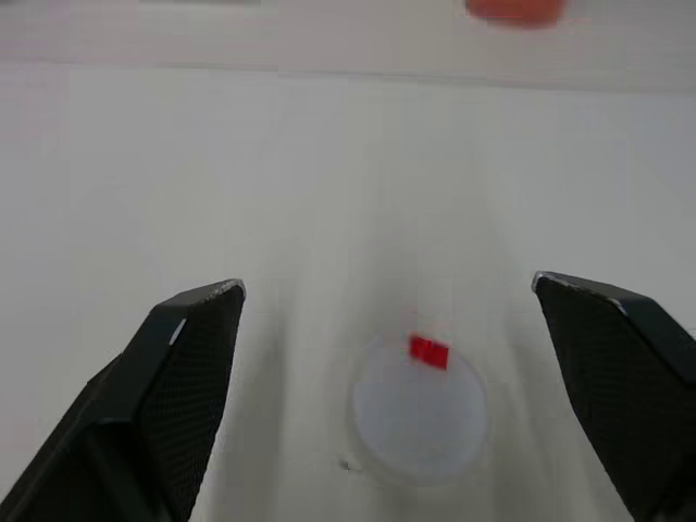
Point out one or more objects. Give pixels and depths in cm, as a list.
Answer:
- cap (419, 409): 11.4 cm

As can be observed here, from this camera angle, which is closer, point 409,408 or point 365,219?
point 409,408

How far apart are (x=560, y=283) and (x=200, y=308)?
7.4cm

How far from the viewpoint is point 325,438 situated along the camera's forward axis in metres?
0.112

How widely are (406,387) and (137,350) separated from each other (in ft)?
0.249

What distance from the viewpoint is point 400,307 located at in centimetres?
13.9

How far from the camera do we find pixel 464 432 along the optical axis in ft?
0.362

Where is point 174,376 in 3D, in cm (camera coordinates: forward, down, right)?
(6.5, 1.8, -2.6)

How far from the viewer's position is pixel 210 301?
8.2 centimetres

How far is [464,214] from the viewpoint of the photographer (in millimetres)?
169

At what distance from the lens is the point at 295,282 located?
14.6cm

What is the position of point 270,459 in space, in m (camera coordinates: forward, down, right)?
(0.110, 0.052, -0.020)

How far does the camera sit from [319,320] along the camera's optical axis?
0.448ft

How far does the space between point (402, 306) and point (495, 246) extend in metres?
0.046

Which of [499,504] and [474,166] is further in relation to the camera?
[474,166]

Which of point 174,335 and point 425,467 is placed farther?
point 425,467

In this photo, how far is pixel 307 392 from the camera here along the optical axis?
121 mm

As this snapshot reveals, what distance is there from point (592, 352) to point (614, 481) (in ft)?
0.071
